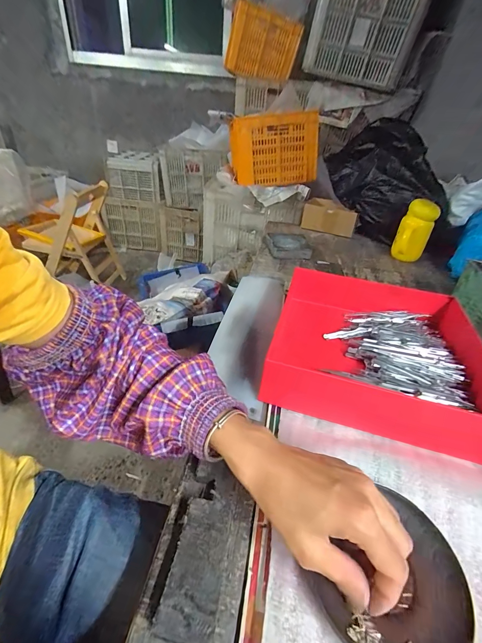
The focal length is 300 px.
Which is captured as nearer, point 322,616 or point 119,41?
point 322,616

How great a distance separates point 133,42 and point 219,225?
1452 mm

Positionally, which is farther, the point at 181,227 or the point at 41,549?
the point at 181,227

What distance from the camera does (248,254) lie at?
122.3 cm

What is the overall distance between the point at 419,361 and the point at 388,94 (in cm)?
170.9

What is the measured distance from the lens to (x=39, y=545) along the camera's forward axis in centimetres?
27.4

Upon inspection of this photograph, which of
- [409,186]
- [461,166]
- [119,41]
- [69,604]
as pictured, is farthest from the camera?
[119,41]

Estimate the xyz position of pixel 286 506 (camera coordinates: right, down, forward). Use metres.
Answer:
(0.032, 0.127, 0.207)

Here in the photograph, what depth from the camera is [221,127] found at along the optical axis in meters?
1.923

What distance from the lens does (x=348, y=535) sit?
0.635 ft

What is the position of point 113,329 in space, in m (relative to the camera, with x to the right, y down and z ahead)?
(-0.118, 0.008, 0.279)

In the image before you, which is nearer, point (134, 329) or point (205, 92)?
point (134, 329)

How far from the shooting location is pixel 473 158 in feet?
3.814

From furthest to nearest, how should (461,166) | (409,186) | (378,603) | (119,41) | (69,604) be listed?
1. (119,41)
2. (461,166)
3. (409,186)
4. (69,604)
5. (378,603)

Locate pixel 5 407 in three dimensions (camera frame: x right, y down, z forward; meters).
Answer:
(-0.802, 0.293, 1.022)

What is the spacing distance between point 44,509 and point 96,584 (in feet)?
0.301

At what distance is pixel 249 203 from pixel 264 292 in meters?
0.869

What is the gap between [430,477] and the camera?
0.288 meters

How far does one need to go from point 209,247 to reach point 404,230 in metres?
0.933

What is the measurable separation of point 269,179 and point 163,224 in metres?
0.897

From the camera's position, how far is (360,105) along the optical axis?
65.17 inches

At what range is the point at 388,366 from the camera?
0.390 meters

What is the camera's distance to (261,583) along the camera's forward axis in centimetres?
22.6
